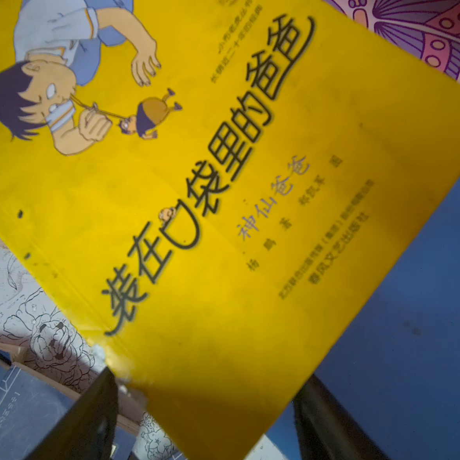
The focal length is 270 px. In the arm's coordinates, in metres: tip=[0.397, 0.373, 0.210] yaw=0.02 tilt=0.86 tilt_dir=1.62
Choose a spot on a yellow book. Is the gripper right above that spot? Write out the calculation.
Yellow book: pixel (208, 160)
Going straight down, the gripper lands at: (199, 380)
Offset right in the picture ~ 0.003 m
Offset up in the picture ~ 0.065 m
Picture right, in the arm's axes = (cos(yaw), sin(yaw)) = (cos(0.02), sin(0.02)) = (1.000, 0.020)
Picture up, in the arm's axes = (-sin(yaw), cos(yaw)) = (-0.020, 1.000)
Move = offset right * picture right + offset up * picture up = 0.003 * (1.000, 0.020) + 0.065 * (-0.020, 1.000) = (0.002, 0.065) m
Target = tip + move = (0.397, 0.373) + (0.002, 0.065) = (0.399, 0.438) m
Length of the move = sqrt(0.002**2 + 0.065**2) = 0.065 m
Lined up (within 0.02 m)? 0.065 >= 0.02, so no
